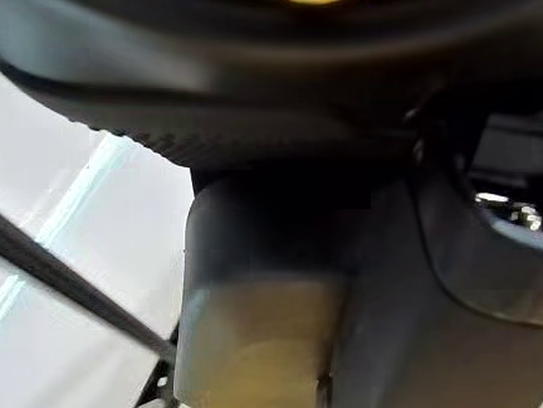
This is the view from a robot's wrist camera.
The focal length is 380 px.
the point at <527, 265> distance from lens (inches) ... 1.9
proximity winner the point at <55, 6> vs the point at <250, 385> ... point at <55, 6>
camera-to-point at <104, 126> distance (inches) ... 2.7
the point at <298, 304> distance from lens (inches) ... 2.9
camera depth of the point at <302, 145> (inches) ... 2.6
the point at <341, 82> depth value (inches) ... 2.1
3D distance between the point at <55, 6> and the point at <341, 82> (inches) ... 1.5
